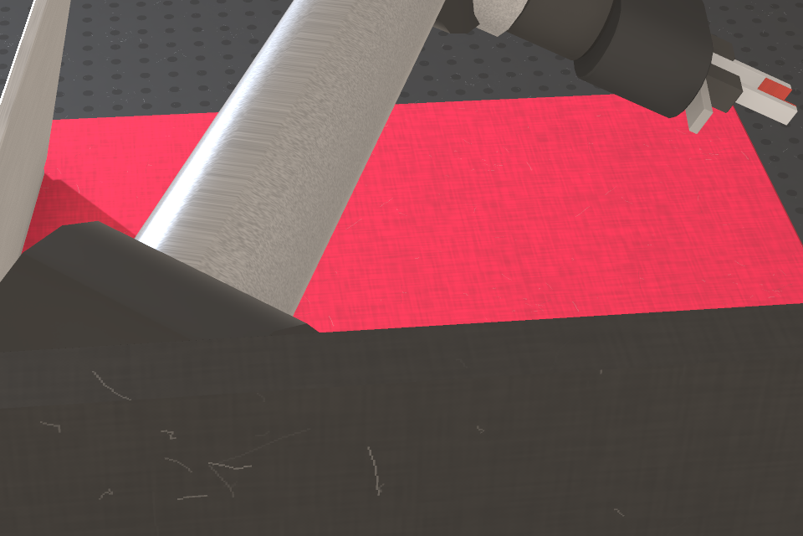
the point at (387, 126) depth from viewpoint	138 cm
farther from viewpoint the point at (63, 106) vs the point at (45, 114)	The point at (63, 106)
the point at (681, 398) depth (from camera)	46 cm
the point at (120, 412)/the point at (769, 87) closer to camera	The point at (120, 412)
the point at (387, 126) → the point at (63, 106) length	123 cm
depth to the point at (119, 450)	45 cm
